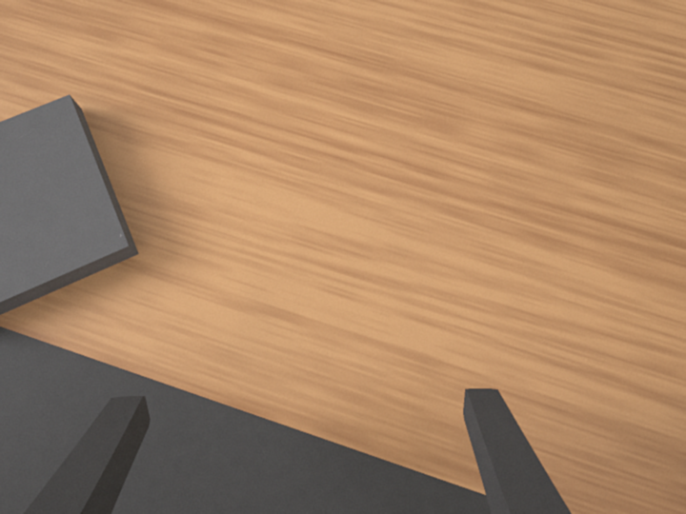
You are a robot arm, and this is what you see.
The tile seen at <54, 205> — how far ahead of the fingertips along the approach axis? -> 5.0 cm.
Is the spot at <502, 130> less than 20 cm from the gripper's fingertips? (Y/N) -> Y.
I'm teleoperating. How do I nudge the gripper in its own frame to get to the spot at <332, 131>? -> 0.6 cm right / 4.8 cm up / 7.4 cm forward.
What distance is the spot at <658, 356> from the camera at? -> 15.4 cm.
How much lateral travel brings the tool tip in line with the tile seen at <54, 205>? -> 7.5 cm left.
